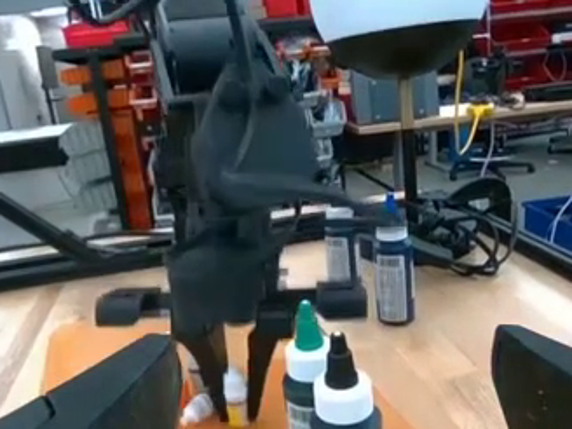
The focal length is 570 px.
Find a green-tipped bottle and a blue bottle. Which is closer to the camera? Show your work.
Green-tipped bottle: pixel (307, 349), depth ≈ 27.4 cm
Blue bottle: pixel (393, 255), depth ≈ 49.2 cm
Comparison: 27.4 < 49.2
Answer: green-tipped bottle
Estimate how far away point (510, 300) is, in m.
0.54
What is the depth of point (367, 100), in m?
2.27
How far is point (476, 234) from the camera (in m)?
0.66
